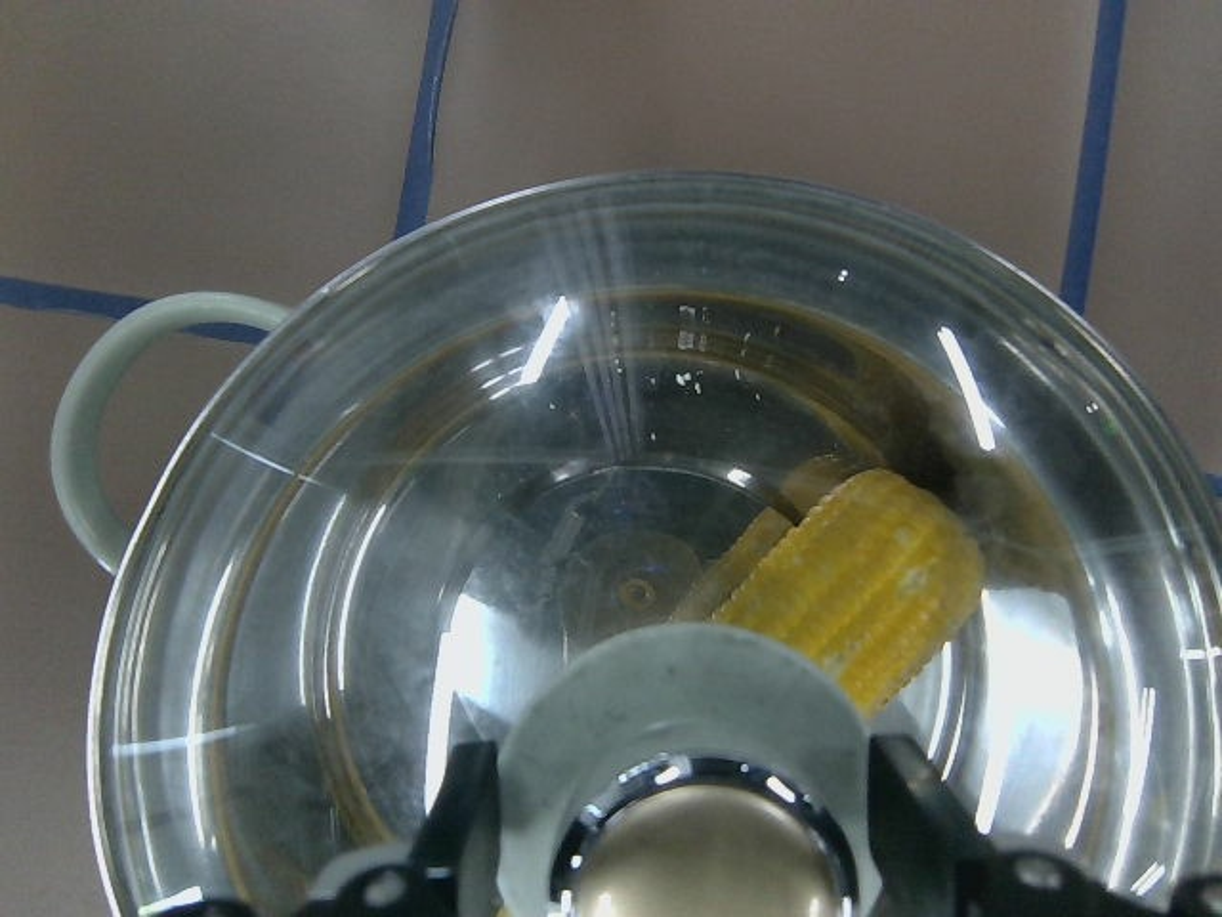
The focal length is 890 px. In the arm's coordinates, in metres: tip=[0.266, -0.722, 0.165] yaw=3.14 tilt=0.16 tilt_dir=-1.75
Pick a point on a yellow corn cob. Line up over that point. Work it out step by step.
Yellow corn cob: pixel (875, 581)
Spot straight below the gripper: (680, 778)
Gap right in the picture ≈ 0.058 m
Gap up in the picture ≈ 0.028 m
Picture right, in the arm's axes = (cos(yaw), sin(yaw)) = (cos(3.14), sin(3.14)) = (-1.000, 0.002)
Picture up, in the arm's axes = (-sin(yaw), cos(yaw)) = (-0.002, -1.000)
Move = gap right × picture right + gap up × picture up = 0.058 × (-1.000, 0.002) + 0.028 × (-0.002, -1.000) = (-0.058, -0.028) m
New position = tip + move = (0.266, -0.722) + (-0.058, -0.028) = (0.208, -0.750) m
Length of the move = √((-0.058)² + (-0.028)²) = 0.064 m
Lined up before moving (within 0.02 m)? 0.064 ≥ 0.02, so no
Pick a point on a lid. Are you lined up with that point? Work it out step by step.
Lid: pixel (485, 459)
Spot straight below the gripper: (680, 778)
Gap right in the picture ≈ -0.046 m
Gap up in the picture ≈ 0.064 m
Picture right, in the arm's axes = (cos(yaw), sin(yaw)) = (cos(3.14), sin(3.14)) = (-1.000, 0.002)
Picture up, in the arm's axes = (-sin(yaw), cos(yaw)) = (-0.002, -1.000)
Move = gap right × picture right + gap up × picture up = -0.046 × (-1.000, 0.002) + 0.064 × (-0.002, -1.000) = (0.046, -0.064) m
New position = tip + move = (0.266, -0.722) + (0.046, -0.064) = (0.312, -0.786) m
Length of the move = √(0.046² + (-0.064)²) = 0.079 m
Lined up (within 0.02 m)? 0.079 ≥ 0.02, so no
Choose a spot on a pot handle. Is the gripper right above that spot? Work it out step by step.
Pot handle: pixel (90, 516)
Spot straight below the gripper: (680, 778)
Gap right in the picture ≈ -0.125 m
Gap up in the picture ≈ 0.050 m
Picture right, in the arm's axes = (cos(yaw), sin(yaw)) = (cos(3.14), sin(3.14)) = (-1.000, 0.002)
Picture up, in the arm's axes = (-sin(yaw), cos(yaw)) = (-0.002, -1.000)
Move = gap right × picture right + gap up × picture up = -0.125 × (-1.000, 0.002) + 0.050 × (-0.002, -1.000) = (0.125, -0.050) m
New position = tip + move = (0.266, -0.722) + (0.125, -0.050) = (0.391, -0.772) m
Length of the move = √(0.125² + (-0.050)²) = 0.135 m
Lined up (within 0.02 m)? 0.135 ≥ 0.02, so no
